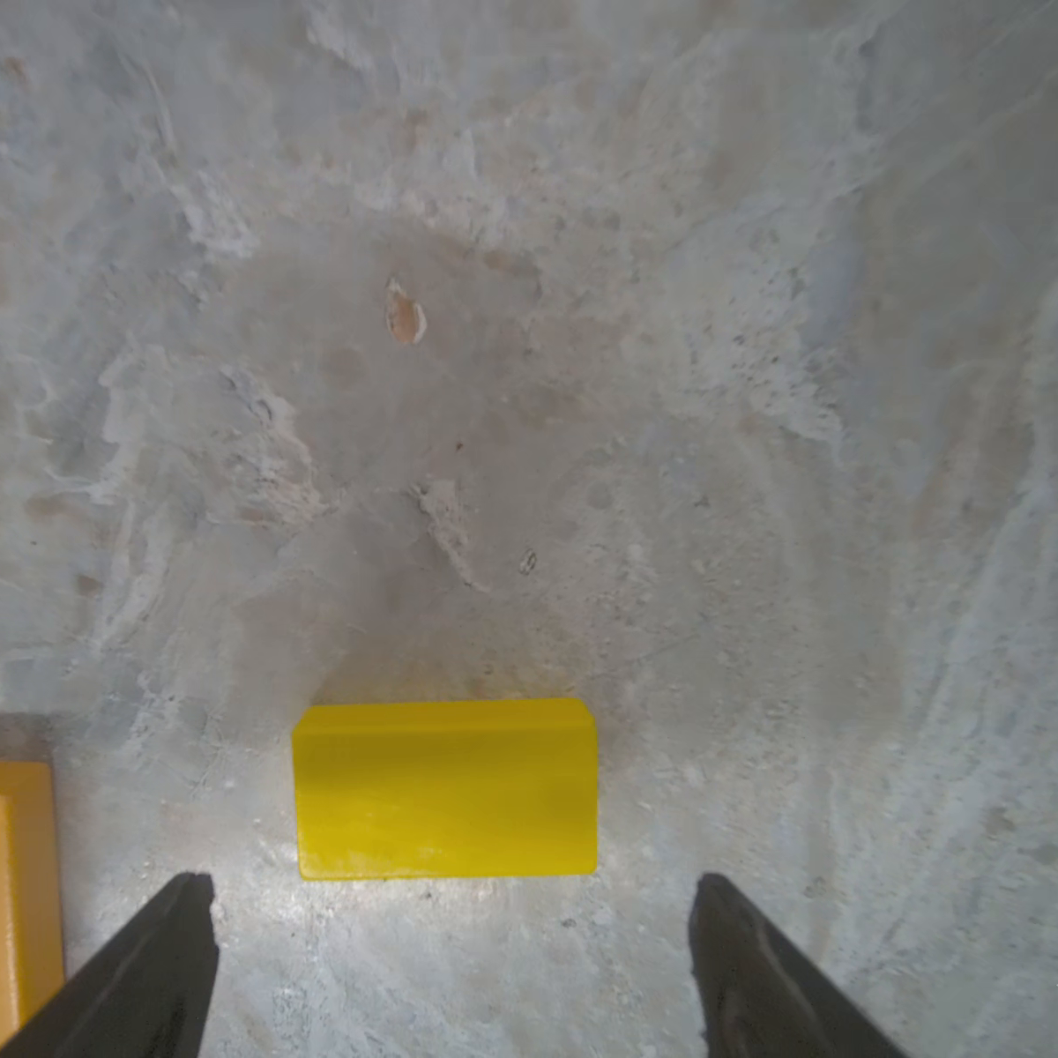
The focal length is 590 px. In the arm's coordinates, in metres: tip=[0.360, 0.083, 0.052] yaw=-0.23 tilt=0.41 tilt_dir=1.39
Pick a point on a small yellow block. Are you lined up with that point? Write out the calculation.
Small yellow block: pixel (445, 786)
Spot straight below the gripper: (449, 835)
Gap right in the picture ≈ -0.001 m
Gap up in the picture ≈ 0.009 m
Picture right, in the arm's axes = (cos(yaw), sin(yaw)) = (cos(-0.23), sin(-0.23)) = (0.974, -0.228)
Picture up, in the arm's axes = (-sin(yaw), cos(yaw)) = (0.228, 0.974)
Move = gap right × picture right + gap up × picture up = -0.001 × (0.974, -0.228) + 0.009 × (0.228, 0.974) = (0.001, 0.009) m
Target = tip + move = (0.360, 0.083) + (0.001, 0.009) = (0.361, 0.092) m
Length of the move = √(0.001² + 0.009²) = 0.009 m
Lined up (within 0.02 m)? 0.009 < 0.02, so yes
